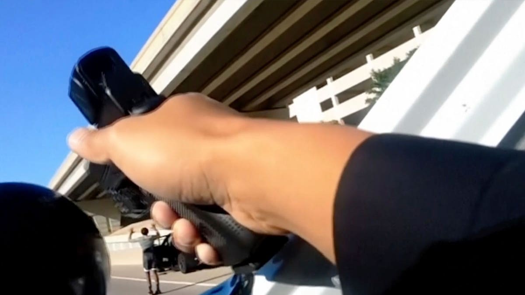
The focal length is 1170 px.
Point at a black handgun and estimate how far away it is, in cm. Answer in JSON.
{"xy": [138, 97], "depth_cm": 77.5}
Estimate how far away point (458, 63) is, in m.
0.757
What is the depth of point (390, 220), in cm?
58.9
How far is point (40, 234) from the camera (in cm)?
66.2
